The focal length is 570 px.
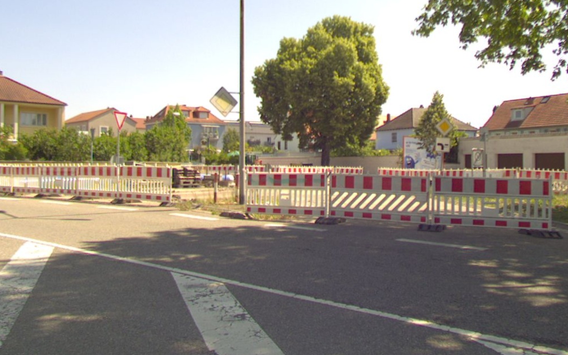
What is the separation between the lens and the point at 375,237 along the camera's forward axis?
997 cm

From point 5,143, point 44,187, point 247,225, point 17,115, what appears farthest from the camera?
point 17,115

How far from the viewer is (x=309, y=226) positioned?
38.2 feet

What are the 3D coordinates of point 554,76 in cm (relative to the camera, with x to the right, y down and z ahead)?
(807, -294, 1694)

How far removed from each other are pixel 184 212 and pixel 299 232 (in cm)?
454

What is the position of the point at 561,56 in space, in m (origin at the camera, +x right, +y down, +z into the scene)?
(8.23, -3.50, 16.76)

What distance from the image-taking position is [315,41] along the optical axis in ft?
142

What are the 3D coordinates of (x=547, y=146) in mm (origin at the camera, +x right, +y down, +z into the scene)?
(17256, -1985, 37262)

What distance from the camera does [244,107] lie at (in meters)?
15.0

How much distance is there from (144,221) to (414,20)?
8.19 metres

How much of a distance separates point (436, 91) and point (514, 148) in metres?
8.79

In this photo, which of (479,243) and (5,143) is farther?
(5,143)

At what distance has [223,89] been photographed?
14.8m

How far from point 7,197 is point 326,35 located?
3079 cm

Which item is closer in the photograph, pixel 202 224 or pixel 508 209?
pixel 202 224

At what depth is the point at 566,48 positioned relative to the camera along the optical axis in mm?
16832

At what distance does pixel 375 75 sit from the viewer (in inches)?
1715

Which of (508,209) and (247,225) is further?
(508,209)

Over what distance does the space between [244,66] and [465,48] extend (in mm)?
5787

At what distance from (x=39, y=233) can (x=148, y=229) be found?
6.33 ft

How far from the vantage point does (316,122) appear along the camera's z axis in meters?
45.4

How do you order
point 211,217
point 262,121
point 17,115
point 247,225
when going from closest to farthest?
point 247,225
point 211,217
point 262,121
point 17,115

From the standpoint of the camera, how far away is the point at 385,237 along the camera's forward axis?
10.3 meters
